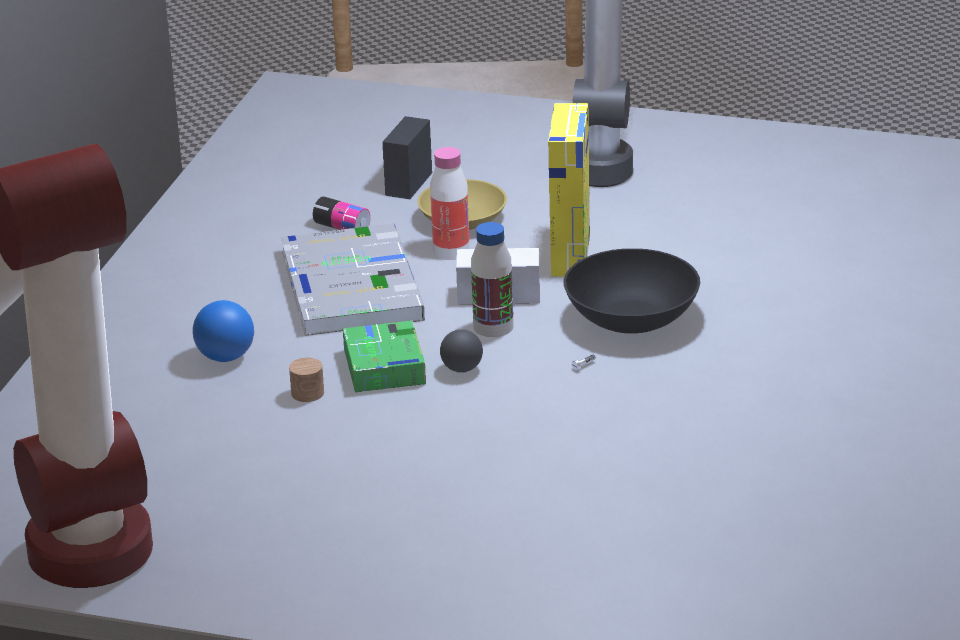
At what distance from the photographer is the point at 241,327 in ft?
9.490

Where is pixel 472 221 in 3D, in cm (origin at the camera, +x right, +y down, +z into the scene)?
(-0.9, -11.4, 313.1)

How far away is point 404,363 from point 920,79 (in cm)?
277.4

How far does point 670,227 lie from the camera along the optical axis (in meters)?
3.156

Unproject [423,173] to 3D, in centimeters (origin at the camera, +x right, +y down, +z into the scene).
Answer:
(-6.8, -17.7, 326.4)

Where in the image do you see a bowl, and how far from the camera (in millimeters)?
(631, 289), 3015 millimeters

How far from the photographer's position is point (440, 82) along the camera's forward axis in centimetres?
439.7

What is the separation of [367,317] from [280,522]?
0.382m

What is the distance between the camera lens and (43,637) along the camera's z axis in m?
3.423

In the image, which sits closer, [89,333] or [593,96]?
[89,333]

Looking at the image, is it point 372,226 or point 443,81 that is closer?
point 372,226

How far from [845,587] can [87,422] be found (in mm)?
727

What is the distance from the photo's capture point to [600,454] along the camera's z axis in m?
2.746

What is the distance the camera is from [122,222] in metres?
2.395

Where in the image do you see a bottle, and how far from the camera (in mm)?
(491, 282), 2918 mm

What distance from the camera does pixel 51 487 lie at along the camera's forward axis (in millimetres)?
2516

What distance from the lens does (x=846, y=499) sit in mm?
2662

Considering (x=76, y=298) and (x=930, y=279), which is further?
(x=930, y=279)

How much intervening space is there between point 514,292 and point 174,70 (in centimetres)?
267.8
